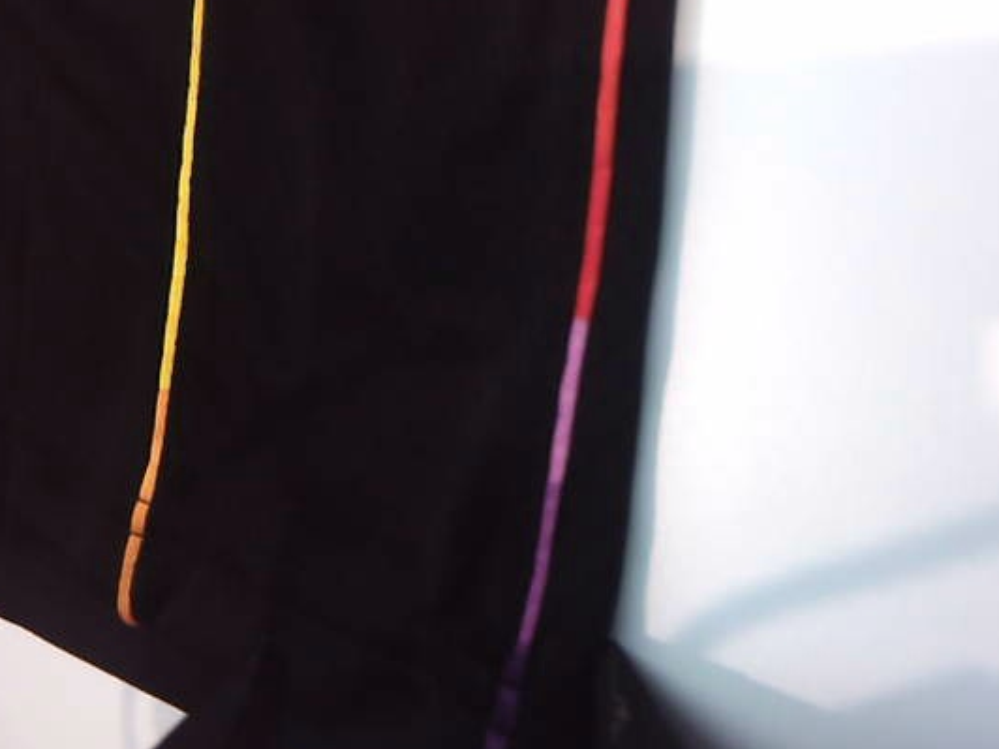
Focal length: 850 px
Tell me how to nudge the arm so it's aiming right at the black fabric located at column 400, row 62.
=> 10 mm to the left and 52 mm up
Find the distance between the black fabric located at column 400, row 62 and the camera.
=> ~122 mm
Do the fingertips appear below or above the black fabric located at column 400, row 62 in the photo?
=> below
